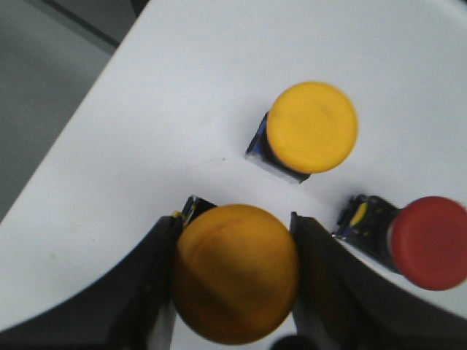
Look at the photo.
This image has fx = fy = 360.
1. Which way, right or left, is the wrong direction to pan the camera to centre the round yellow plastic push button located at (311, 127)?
left
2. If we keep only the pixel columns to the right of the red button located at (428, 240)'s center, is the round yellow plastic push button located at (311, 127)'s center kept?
no
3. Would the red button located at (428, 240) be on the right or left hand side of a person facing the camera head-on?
left
